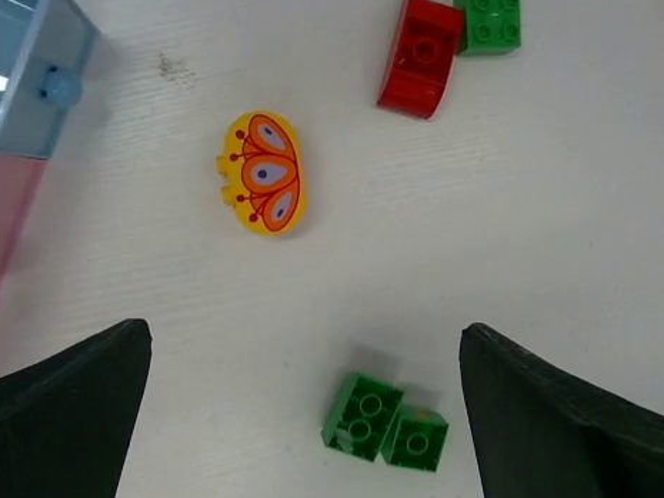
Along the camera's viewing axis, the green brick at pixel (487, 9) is 30.9 centimeters out.
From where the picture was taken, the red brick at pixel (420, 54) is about 30.7 centimeters away.
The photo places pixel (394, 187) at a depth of 32.9 centimeters.
